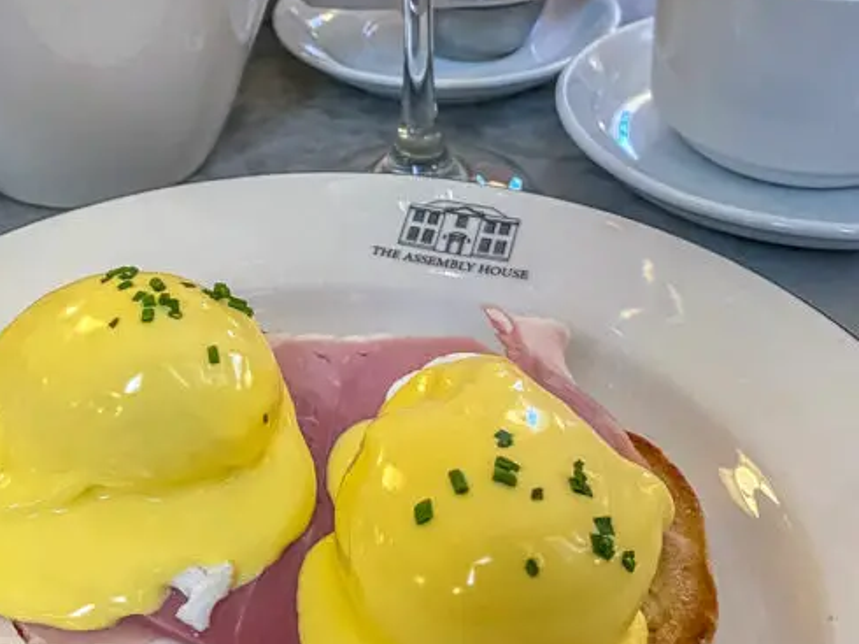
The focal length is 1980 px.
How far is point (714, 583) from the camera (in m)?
0.393
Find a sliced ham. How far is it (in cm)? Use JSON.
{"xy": [272, 595], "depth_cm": 38.1}
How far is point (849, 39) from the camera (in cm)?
45.9
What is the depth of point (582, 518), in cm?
37.2
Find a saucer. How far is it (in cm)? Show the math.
Pixel: (453, 79)
Edges: (281, 41), (616, 25)
Apparent span = √((616 - 281)² + (41 - 25)²) = 335 px
True span ≈ 9.8 cm
Distance = focal length × true span / apparent span = 1980 × 9.8 / 335 = 57.9 cm
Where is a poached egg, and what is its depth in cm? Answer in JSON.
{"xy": [116, 457], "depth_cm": 39.1}
